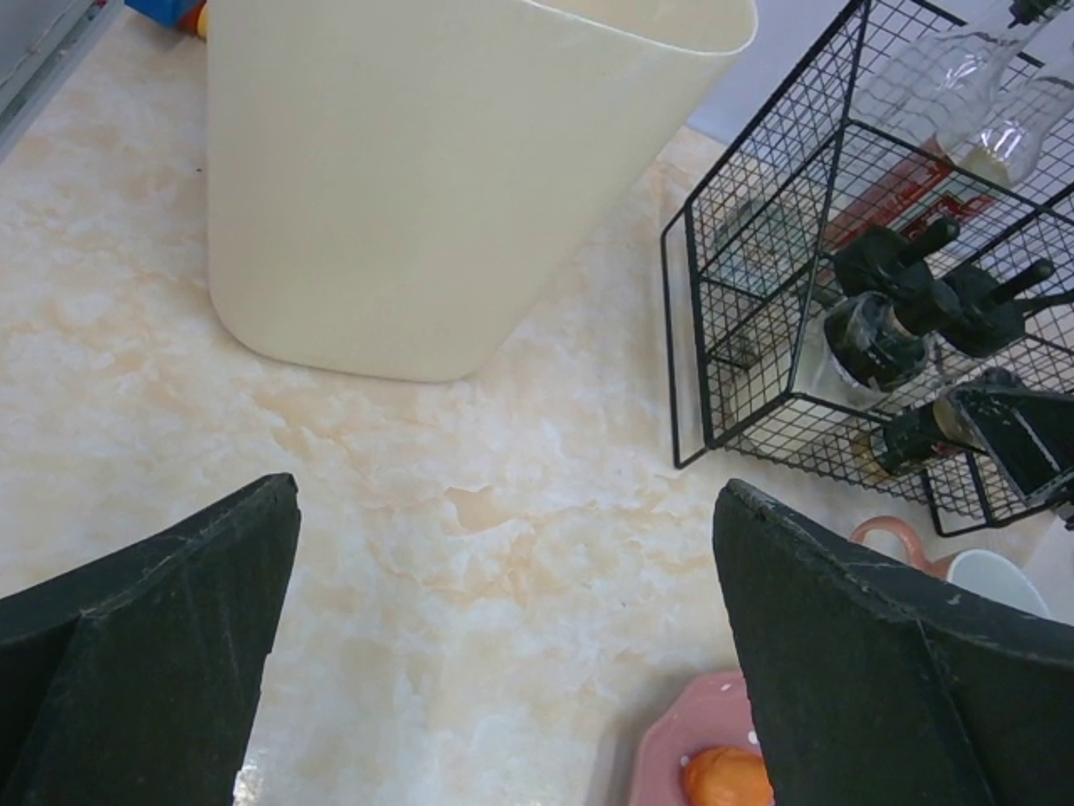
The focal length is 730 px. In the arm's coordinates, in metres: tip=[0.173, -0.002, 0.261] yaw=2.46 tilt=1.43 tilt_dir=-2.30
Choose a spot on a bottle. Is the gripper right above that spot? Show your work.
Bottle: pixel (928, 96)
Where the gripper would land: (310, 696)
Gap right in the picture ≈ 0.282 m
Gap up in the picture ≈ 0.315 m
Picture right, in the arm's axes = (cos(yaw), sin(yaw)) = (cos(2.46), sin(2.46)) = (-0.777, 0.630)
Picture up, in the arm's axes = (-sin(yaw), cos(yaw)) = (-0.630, -0.777)
Move = gap right * picture right + gap up * picture up = 0.282 * (-0.777, 0.630) + 0.315 * (-0.630, -0.777) = (-0.418, -0.067) m
Goal = tip + move = (0.173, -0.002) + (-0.418, -0.067) = (-0.245, -0.069) m
Length of the move = sqrt((-0.418)^2 + (-0.067)^2) = 0.423 m
Lined up (within 0.02 m)? 0.423 >= 0.02, so no
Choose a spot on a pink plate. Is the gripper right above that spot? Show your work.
Pink plate: pixel (707, 721)
Where the gripper would land: (310, 696)
Gap right in the picture ≈ 0.222 m
Gap up in the picture ≈ -0.001 m
Picture right, in the arm's axes = (cos(yaw), sin(yaw)) = (cos(2.46), sin(2.46)) = (-0.777, 0.630)
Picture up, in the arm's axes = (-sin(yaw), cos(yaw)) = (-0.630, -0.777)
Move = gap right * picture right + gap up * picture up = 0.222 * (-0.777, 0.630) + (-0.001) * (-0.630, -0.777) = (-0.172, 0.141) m
Goal = tip + move = (0.173, -0.002) + (-0.172, 0.141) = (0.001, 0.139) m
Length of the move = sqrt((-0.172)^2 + 0.141^2) = 0.222 m
Lined up (within 0.02 m)? 0.222 >= 0.02, so no
